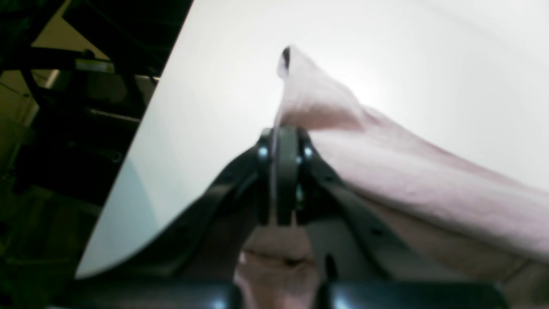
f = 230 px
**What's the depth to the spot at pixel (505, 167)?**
Approx. 0.226 metres

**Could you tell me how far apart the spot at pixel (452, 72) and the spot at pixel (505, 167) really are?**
Approx. 0.115 metres

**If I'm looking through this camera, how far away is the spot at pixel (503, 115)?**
Approx. 0.240 metres

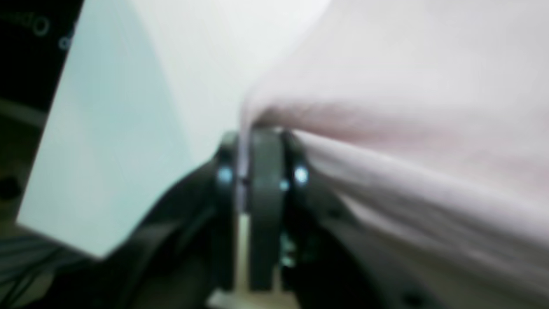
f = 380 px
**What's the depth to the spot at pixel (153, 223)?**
Approx. 0.081 metres

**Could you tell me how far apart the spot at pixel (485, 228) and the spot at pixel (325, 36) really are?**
Approx. 0.136 metres

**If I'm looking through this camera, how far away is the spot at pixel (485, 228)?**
Approx. 0.181 metres

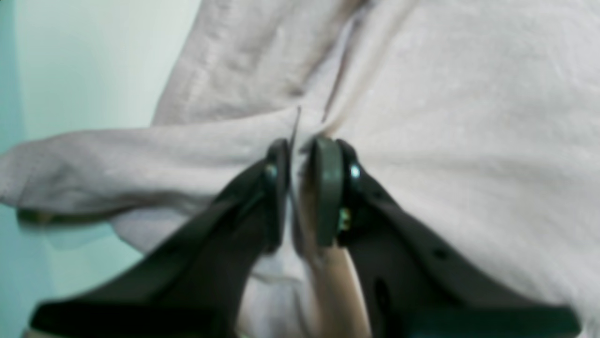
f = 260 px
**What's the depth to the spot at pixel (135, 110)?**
Approx. 0.122 metres

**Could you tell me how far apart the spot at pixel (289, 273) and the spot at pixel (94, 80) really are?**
Approx. 0.132 metres

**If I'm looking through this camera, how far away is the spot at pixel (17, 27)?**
Approx. 0.124 metres

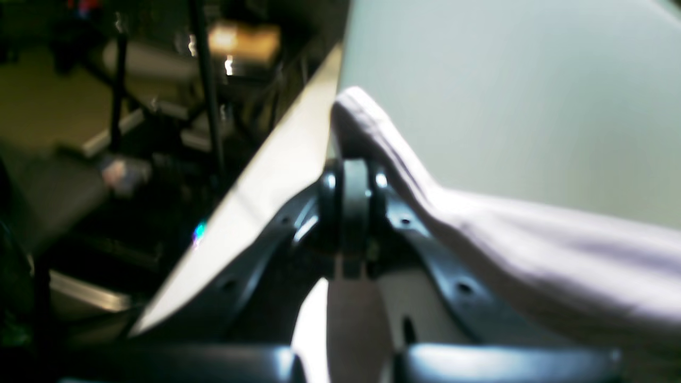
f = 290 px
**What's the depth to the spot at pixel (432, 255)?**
Approx. 0.071 metres

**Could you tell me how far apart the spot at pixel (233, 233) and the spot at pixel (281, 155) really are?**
Approx. 0.233 metres

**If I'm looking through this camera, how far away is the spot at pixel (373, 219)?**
Approx. 0.099 metres

